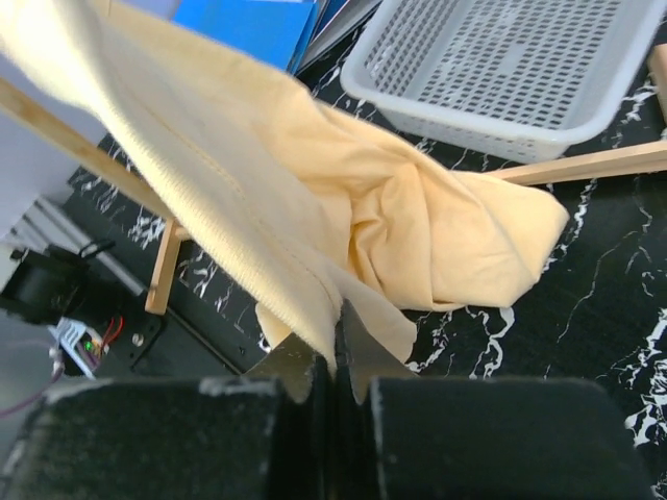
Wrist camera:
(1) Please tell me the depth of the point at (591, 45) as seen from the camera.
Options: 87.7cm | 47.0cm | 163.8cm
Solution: 47.0cm
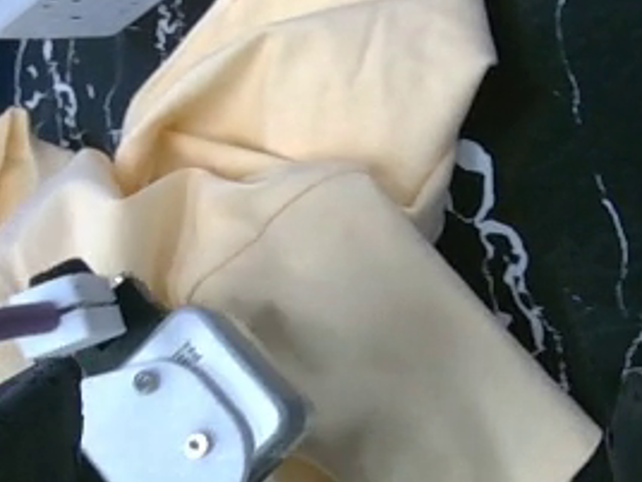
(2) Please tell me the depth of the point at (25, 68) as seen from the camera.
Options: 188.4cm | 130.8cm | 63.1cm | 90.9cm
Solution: 63.1cm
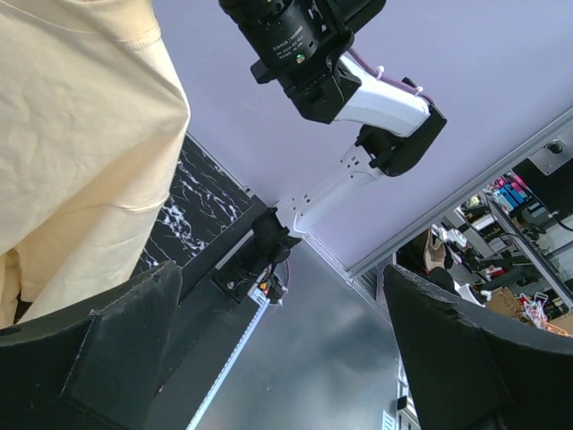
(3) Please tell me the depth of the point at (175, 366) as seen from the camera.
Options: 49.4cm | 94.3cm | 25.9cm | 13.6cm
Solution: 49.4cm
